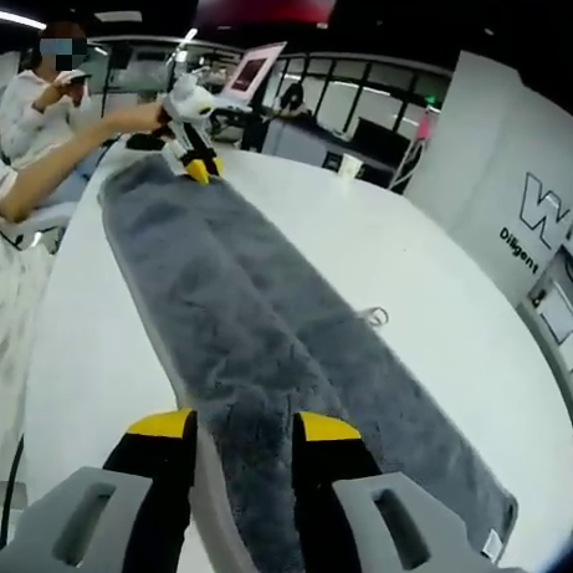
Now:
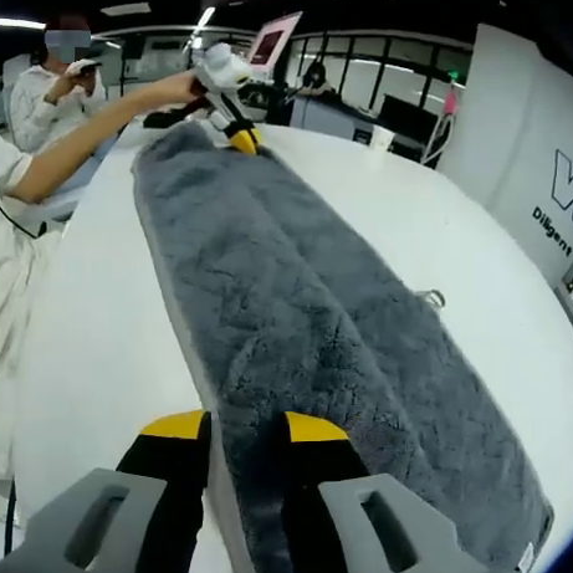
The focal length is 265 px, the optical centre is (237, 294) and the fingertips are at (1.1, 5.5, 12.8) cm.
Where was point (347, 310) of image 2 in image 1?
[296, 332]
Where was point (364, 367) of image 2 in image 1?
[315, 379]
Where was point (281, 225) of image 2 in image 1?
[238, 259]
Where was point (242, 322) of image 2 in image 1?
[214, 346]
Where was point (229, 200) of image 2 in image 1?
[192, 236]
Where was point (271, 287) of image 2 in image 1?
[235, 316]
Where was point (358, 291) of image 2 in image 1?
[306, 315]
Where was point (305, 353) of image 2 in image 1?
[263, 370]
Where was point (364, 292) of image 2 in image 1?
[311, 316]
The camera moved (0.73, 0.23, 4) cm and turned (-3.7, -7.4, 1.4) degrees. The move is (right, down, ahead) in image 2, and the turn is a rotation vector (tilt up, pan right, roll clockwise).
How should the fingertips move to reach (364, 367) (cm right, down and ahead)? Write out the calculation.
In image 1: (315, 379)
Lens distortion: too large to triangulate
Depth by eye ≈ 13.5 cm
Right of the camera ≈ 7.3 cm
Down from the camera ≈ 4.2 cm
Offset = (right, down, depth) - fingertips = (7.3, 4.2, 13.5) - (1.1, 5.5, 12.8) = (6.2, -1.3, 0.7) cm
Would the fingertips close on that exact spot? no
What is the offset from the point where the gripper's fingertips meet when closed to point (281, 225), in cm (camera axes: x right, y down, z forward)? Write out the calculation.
In image 1: (238, 259)
Lens distortion: too large to triangulate
Depth by eye ≈ 24.0 cm
Right of the camera ≈ 4.2 cm
Down from the camera ≈ -6.5 cm
Offset = (right, down, depth) - fingertips = (4.2, -6.5, 24.0) - (1.1, 5.5, 12.8) = (3.1, -12.0, 11.2) cm
Would the fingertips close on that exact spot? no
